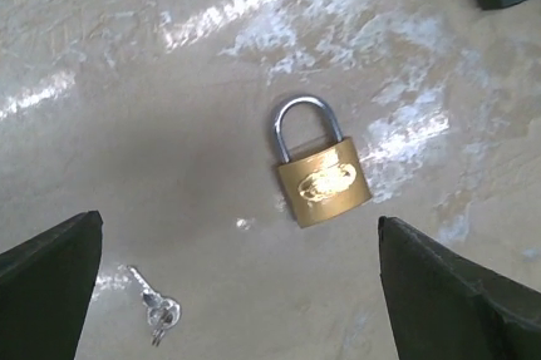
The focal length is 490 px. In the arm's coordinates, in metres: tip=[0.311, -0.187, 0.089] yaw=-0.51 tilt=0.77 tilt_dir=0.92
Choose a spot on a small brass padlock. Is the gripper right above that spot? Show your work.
Small brass padlock: at (320, 180)
Spot straight below the gripper: (221, 182)
Offset right in the picture ≈ 0.043 m
Offset up in the picture ≈ 0.002 m
Picture right, in the arm's axes = (cos(yaw), sin(yaw)) = (cos(-0.51), sin(-0.51)) = (0.873, -0.488)
Picture up, in the arm's axes = (-sin(yaw), cos(yaw)) = (0.488, 0.873)
Move = offset right × picture right + offset up × picture up = 0.043 × (0.873, -0.488) + 0.002 × (0.488, 0.873) = (0.039, -0.019) m
New position = tip + move = (0.311, -0.187) + (0.039, -0.019) = (0.350, -0.206) m
Length of the move = √(0.039² + (-0.019)²) = 0.043 m
Lined up (within 0.02 m)? 0.043 ≥ 0.02, so no
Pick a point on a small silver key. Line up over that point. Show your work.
Small silver key: at (155, 309)
Spot straight below the gripper: (221, 182)
Offset right in the picture ≈ -0.030 m
Offset up in the picture ≈ -0.059 m
Picture right, in the arm's axes = (cos(yaw), sin(yaw)) = (cos(-0.51), sin(-0.51)) = (0.873, -0.488)
Picture up, in the arm's axes = (-sin(yaw), cos(yaw)) = (0.488, 0.873)
Move = offset right × picture right + offset up × picture up = -0.030 × (0.873, -0.488) + (-0.059) × (0.488, 0.873) = (-0.055, -0.037) m
New position = tip + move = (0.311, -0.187) + (-0.055, -0.037) = (0.256, -0.224) m
Length of the move = √((-0.055)² + (-0.037)²) = 0.066 m
Lined up already (within 0.02 m)? 0.066 ≥ 0.02, so no
